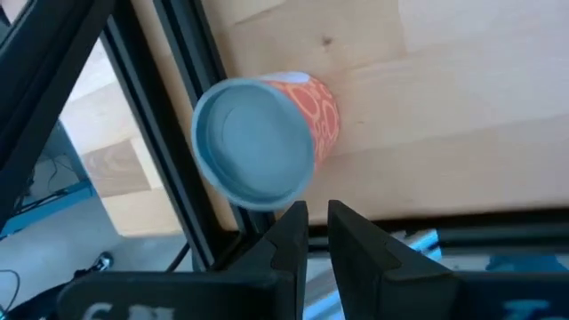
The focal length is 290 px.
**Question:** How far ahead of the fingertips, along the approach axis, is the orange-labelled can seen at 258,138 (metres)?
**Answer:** 0.047 metres more.

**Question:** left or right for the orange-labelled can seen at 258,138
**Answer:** Left.

